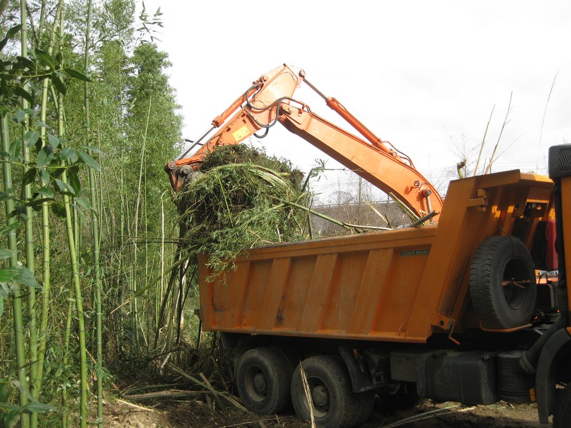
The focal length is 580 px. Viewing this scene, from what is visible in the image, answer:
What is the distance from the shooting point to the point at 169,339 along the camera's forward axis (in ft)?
27.2

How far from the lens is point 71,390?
4.57 metres

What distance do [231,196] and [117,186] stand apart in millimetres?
1988

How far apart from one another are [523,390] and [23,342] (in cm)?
370

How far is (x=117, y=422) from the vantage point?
570 centimetres

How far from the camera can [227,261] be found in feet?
22.4

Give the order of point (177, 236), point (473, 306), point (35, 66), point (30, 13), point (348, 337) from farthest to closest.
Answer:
point (177, 236) → point (348, 337) → point (473, 306) → point (30, 13) → point (35, 66)

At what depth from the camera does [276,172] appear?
7.25 meters

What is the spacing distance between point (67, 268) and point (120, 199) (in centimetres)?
340

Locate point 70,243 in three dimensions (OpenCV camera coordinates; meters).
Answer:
(-1.39, 0.19, 3.74)

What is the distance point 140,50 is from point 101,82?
1671 millimetres

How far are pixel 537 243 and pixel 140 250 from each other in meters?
5.38

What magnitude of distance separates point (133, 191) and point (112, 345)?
2337 mm

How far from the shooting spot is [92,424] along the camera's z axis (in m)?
5.06

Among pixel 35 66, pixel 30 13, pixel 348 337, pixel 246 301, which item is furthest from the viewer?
pixel 246 301

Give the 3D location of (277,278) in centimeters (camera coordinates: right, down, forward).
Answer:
(-9, 72, 642)

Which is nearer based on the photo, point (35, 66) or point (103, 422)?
point (35, 66)

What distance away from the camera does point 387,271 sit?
5285 mm

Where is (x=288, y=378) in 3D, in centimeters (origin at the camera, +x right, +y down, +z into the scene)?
(3, 188, 661)

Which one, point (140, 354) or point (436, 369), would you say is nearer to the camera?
point (436, 369)

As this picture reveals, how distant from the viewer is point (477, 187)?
191 inches

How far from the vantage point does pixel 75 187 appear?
2439 millimetres

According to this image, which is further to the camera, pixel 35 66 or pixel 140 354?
pixel 140 354
